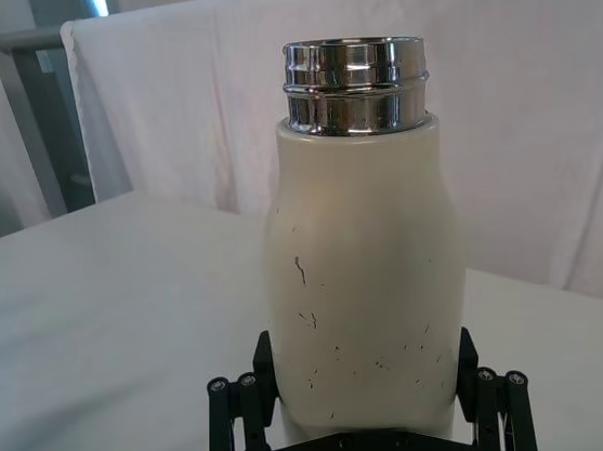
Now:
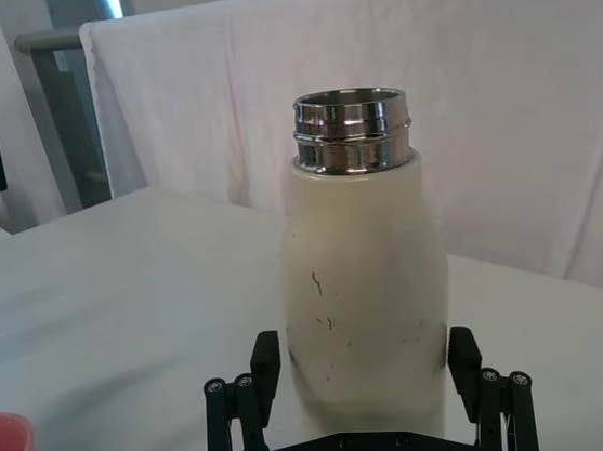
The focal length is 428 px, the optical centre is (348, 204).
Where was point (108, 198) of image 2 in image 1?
[92, 202]
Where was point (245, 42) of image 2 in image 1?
[230, 41]
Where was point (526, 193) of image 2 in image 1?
[525, 198]
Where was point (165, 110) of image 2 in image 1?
[149, 112]
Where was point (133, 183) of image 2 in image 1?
[118, 187]
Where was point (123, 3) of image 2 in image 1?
[109, 1]
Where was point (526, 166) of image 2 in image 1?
[525, 170]
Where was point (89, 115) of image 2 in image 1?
[74, 117]
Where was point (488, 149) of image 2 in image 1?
[485, 153]
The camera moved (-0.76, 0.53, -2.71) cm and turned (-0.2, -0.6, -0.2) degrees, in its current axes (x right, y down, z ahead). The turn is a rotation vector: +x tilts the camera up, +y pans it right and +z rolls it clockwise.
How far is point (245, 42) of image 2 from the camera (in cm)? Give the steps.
In image 1: (230, 41)
Lens distortion: small
Without the rotation = (230, 41) rotated by (0.2, 0.6, 0.2) degrees = (235, 39)
Disparity in x = 235 - 245 = -10 px
Pixels from centre = 235 - 348 = -113 px
Depth = (focal length * move right - pixels from centre * move ahead) / disparity = (428 * (-0.76) - (-113) * (-2.71)) / (-10) = (-325.28 - 306.23) / (-10) = -631.51 / (-10) = 63.2 cm
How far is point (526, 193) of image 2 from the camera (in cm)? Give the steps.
In image 1: (525, 198)
Lens distortion: small
Without the rotation = (525, 198) rotated by (0.2, 0.6, 0.2) degrees = (530, 197)
Disparity in x = 530 - 526 = 4 px, too small to triangulate
Depth: about 47.0 cm
